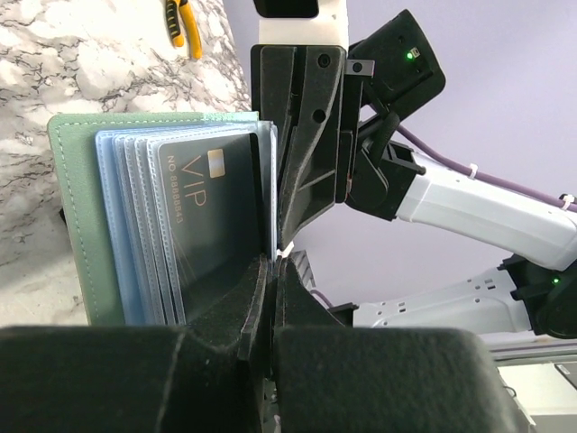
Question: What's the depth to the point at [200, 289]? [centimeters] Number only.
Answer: 14.5

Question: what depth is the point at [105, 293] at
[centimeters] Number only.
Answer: 12.9

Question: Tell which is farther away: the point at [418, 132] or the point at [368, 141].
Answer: point at [418, 132]

